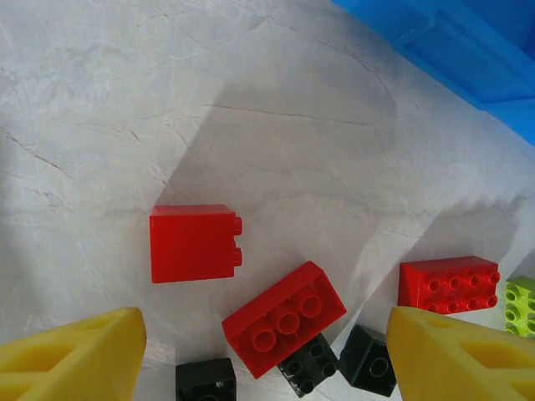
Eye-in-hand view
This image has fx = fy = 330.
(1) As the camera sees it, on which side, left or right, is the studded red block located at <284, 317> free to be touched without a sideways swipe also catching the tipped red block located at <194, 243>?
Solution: right
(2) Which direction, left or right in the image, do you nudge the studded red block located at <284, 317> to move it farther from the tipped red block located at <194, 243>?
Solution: right
